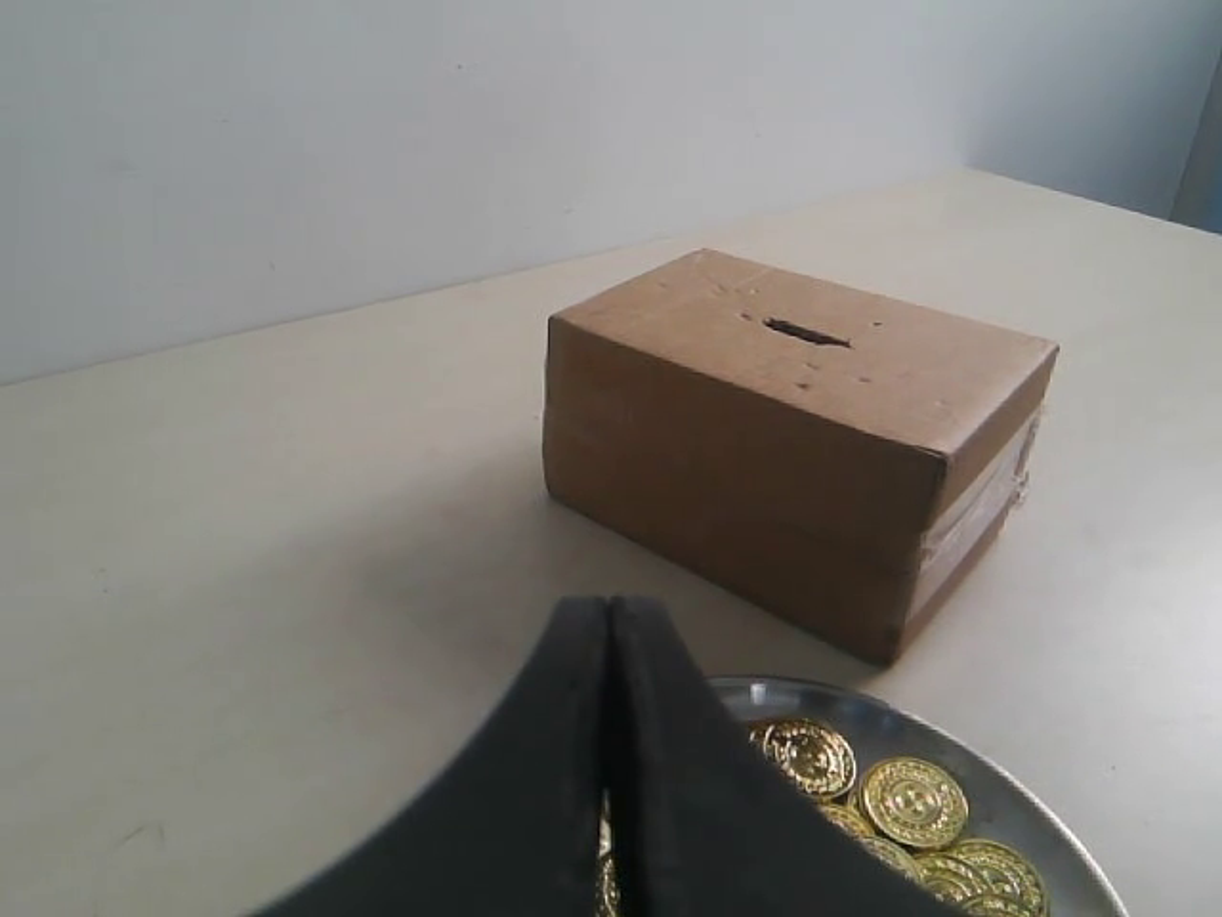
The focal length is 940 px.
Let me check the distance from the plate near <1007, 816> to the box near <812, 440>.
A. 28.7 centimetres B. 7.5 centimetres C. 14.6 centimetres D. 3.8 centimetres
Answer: C
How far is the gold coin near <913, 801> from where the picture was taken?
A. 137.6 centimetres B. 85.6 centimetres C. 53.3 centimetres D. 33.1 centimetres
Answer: D
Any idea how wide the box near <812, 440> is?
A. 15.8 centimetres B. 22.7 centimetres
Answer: B
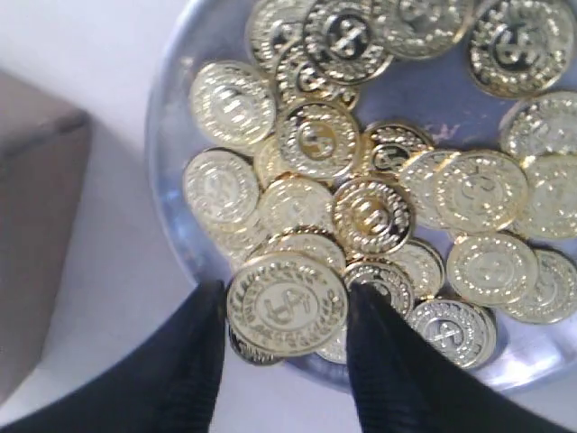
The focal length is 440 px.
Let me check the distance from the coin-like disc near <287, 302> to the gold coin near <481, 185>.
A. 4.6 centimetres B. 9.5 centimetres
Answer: B
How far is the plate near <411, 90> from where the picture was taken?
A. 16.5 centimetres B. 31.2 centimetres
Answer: A
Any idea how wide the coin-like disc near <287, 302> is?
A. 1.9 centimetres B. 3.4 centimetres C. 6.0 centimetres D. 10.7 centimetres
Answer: B
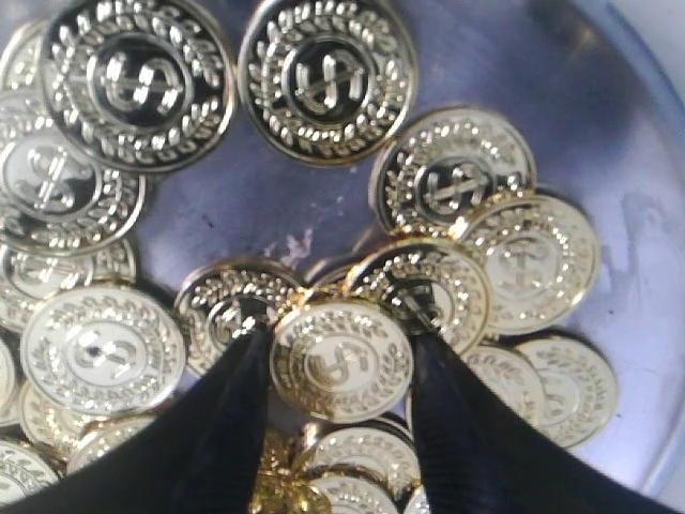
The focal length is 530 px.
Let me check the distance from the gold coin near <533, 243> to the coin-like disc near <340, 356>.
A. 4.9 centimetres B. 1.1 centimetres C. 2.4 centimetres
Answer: A
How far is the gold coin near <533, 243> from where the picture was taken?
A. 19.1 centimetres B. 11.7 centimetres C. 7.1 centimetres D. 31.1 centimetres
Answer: B
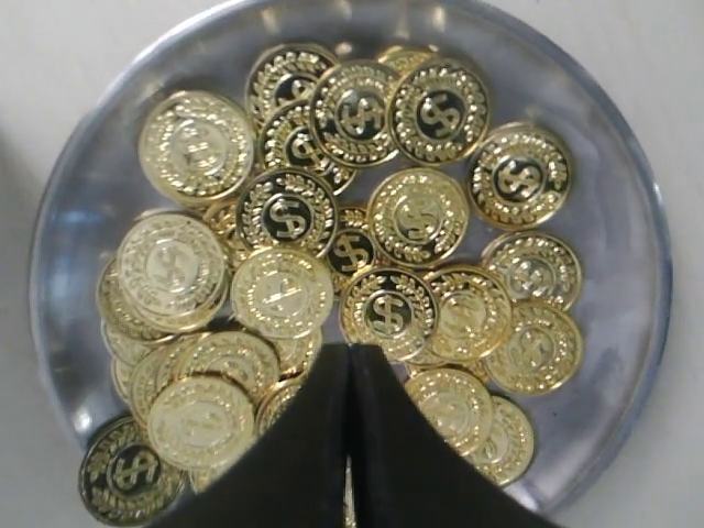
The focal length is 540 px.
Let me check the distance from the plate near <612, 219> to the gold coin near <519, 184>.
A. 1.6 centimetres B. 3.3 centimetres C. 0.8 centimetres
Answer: B
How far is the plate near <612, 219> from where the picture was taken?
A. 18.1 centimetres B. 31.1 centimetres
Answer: A
